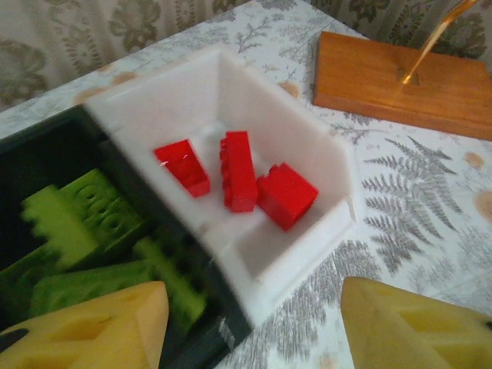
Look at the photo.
[request] In which direction, rightward or leftward from the camera, would a sideways sweep of the smooth-faced red lego at pixel column 177, row 157 bring it into contact with the lime green lego at pixel column 57, row 292?
[reply] Leftward
[request] If you spun the picture half a turn, which of the smooth-faced red lego at pixel column 177, row 157 or the lime green lego at pixel column 57, row 292 would sit lower in the frame?
[reply] The smooth-faced red lego
[request] A sideways reach starts at the lime green lego at pixel column 57, row 292 and ends at the smooth-faced red lego at pixel column 177, row 157. Which image direction is that, left or right?
[reply] Right
[request] Treating the picture as a map oriented with south at the top, which is further south: the smooth-faced red lego at pixel column 177, row 157 or the lime green lego at pixel column 57, row 292?
[reply] The smooth-faced red lego
